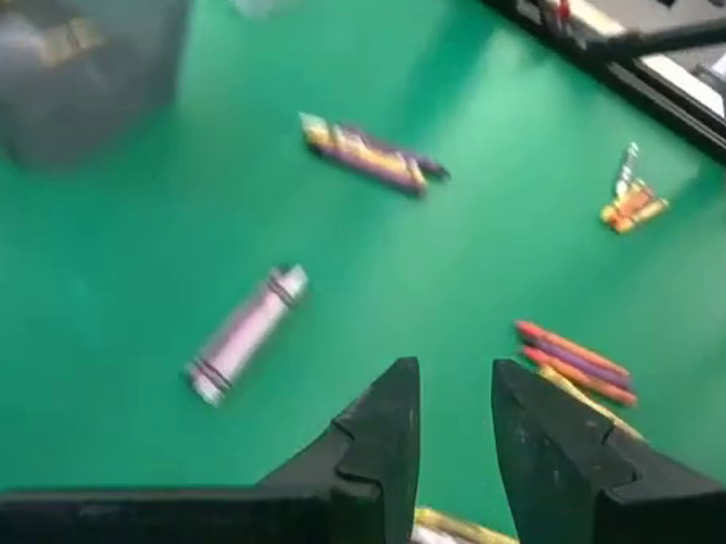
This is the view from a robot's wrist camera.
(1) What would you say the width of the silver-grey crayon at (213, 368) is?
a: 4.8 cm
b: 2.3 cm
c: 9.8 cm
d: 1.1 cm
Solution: b
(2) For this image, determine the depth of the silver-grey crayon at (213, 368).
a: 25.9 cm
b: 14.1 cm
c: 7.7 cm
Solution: a
